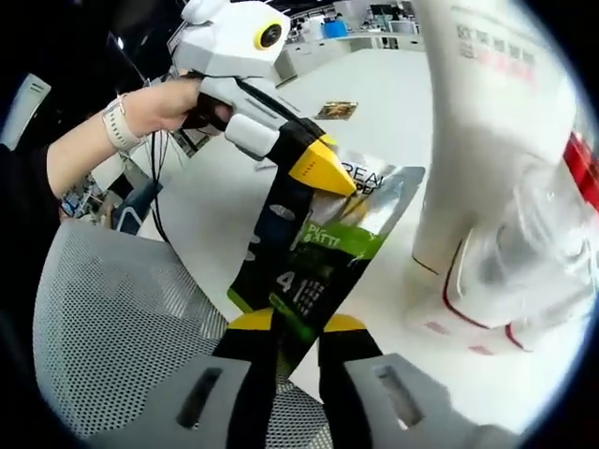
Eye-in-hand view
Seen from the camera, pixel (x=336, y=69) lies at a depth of 47.3 cm.
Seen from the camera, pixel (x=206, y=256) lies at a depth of 19.7 cm.
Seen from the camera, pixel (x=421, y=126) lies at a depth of 20.6 cm.
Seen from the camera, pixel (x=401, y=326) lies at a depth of 10.4 cm.
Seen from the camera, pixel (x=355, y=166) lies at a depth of 13.3 cm.
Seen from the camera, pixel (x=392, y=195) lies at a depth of 11.9 cm.
